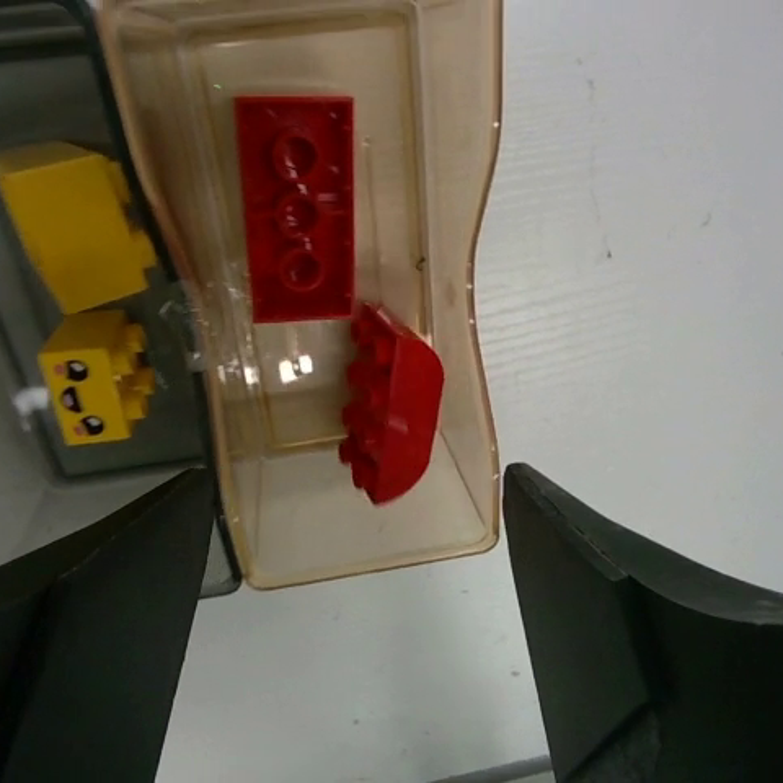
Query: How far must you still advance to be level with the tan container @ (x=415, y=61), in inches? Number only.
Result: 4.7
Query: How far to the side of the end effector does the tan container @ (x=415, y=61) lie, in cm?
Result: right by 1.6
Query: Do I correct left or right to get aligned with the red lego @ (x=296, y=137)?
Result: left
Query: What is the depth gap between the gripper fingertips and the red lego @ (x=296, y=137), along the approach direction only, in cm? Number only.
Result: 8.1
